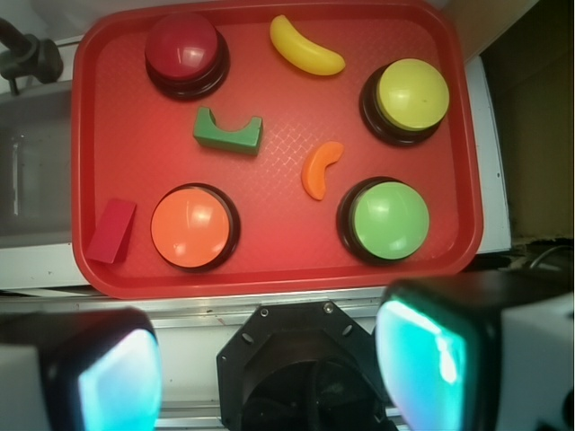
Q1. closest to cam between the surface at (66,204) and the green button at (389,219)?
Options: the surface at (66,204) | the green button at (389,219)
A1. the green button at (389,219)

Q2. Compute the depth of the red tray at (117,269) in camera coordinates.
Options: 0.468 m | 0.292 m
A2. 0.292 m

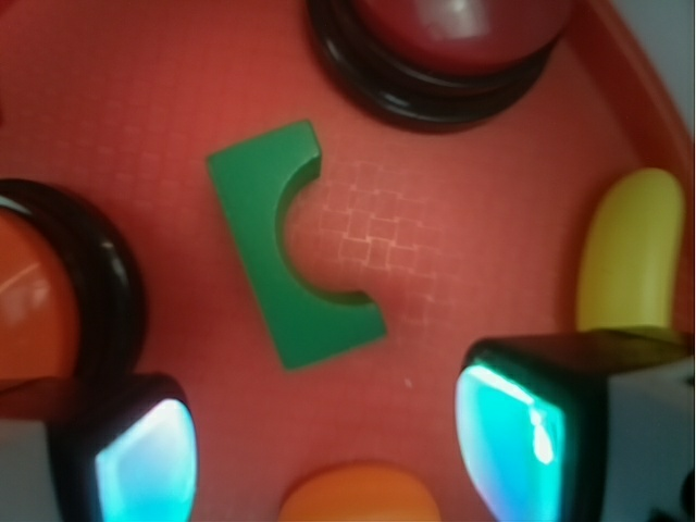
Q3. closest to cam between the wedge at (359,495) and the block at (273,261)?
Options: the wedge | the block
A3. the block

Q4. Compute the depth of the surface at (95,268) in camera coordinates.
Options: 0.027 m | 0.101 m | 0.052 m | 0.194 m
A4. 0.101 m

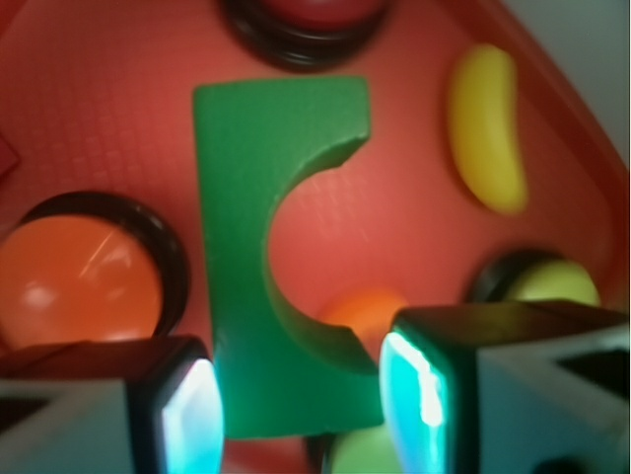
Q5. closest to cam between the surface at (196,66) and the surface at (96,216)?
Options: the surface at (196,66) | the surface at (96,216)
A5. the surface at (96,216)

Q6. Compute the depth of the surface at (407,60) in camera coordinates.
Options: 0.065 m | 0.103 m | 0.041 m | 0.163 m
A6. 0.163 m

